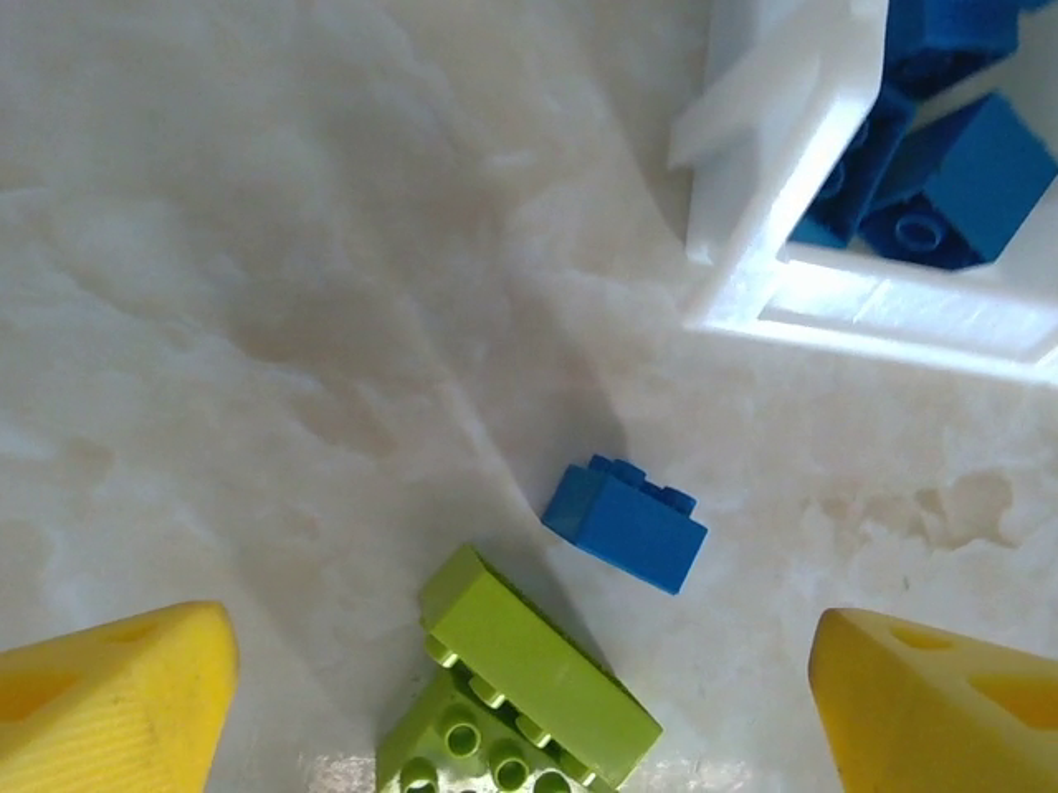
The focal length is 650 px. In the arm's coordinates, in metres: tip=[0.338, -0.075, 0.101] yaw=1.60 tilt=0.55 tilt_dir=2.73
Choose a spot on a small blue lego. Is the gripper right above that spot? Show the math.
Small blue lego: at (630, 521)
Going straight down, the gripper lands at: (442, 535)
Gap right in the picture ≈ 0.042 m
Gap up in the picture ≈ 0.007 m
Picture right, in the arm's axes = (cos(yaw), sin(yaw)) = (cos(1.60), sin(1.60)) = (-0.029, 1.000)
Picture up, in the arm's axes = (-sin(yaw), cos(yaw)) = (-1.000, -0.029)
Move = gap right × picture right + gap up × picture up = 0.042 × (-0.029, 1.000) + 0.007 × (-1.000, -0.029) = (-0.008, 0.042) m
New position = tip + move = (0.338, -0.075) + (-0.008, 0.042) = (0.330, -0.033) m
Distance to move = √((-0.008)² + 0.042²) = 0.043 m
Lined up (within 0.02 m)? 0.043 ≥ 0.02, so no
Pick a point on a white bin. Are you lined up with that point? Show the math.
White bin: at (795, 65)
Going straight down, the gripper lands at: (442, 535)
Gap right in the picture ≈ 0.066 m
Gap up in the picture ≈ 0.108 m
Picture right, in the arm's axes = (cos(yaw), sin(yaw)) = (cos(1.60), sin(1.60)) = (-0.029, 1.000)
Picture up, in the arm's axes = (-sin(yaw), cos(yaw)) = (-1.000, -0.029)
Move = gap right × picture right + gap up × picture up = 0.066 × (-0.029, 1.000) + 0.108 × (-1.000, -0.029) = (-0.110, 0.063) m
New position = tip + move = (0.338, -0.075) + (-0.110, 0.063) = (0.228, -0.012) m
Distance to move = √((-0.110)² + 0.063²) = 0.127 m
Lined up (within 0.02 m)? 0.127 ≥ 0.02, so no
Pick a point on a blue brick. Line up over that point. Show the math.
Blue brick: at (967, 177)
Going straight down, the gripper lands at: (442, 535)
Gap right in the picture ≈ 0.141 m
Gap up in the picture ≈ 0.100 m
Picture right, in the arm's axes = (cos(yaw), sin(yaw)) = (cos(1.60), sin(1.60)) = (-0.029, 1.000)
Picture up, in the arm's axes = (-sin(yaw), cos(yaw)) = (-1.000, -0.029)
Move = gap right × picture right + gap up × picture up = 0.141 × (-0.029, 1.000) + 0.100 × (-1.000, -0.029) = (-0.104, 0.138) m
New position = tip + move = (0.338, -0.075) + (-0.104, 0.138) = (0.234, 0.063) m
Distance to move = √((-0.104)² + 0.138²) = 0.173 m
Lined up to begin with (within 0.02 m)? 0.173 ≥ 0.02, so no
